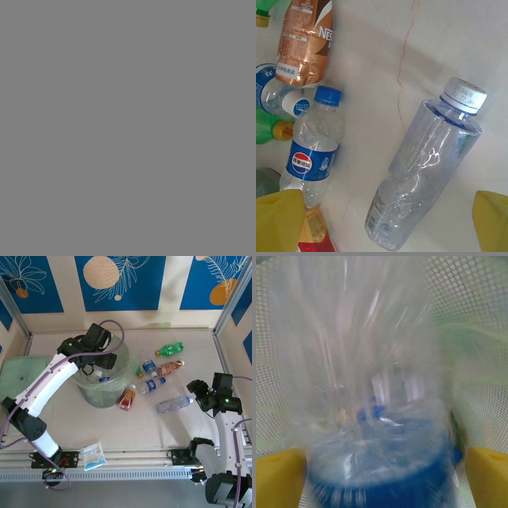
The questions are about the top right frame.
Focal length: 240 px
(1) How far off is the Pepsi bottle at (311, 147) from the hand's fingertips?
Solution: The Pepsi bottle at (311, 147) lies roughly 20.3 cm from the fingertips.
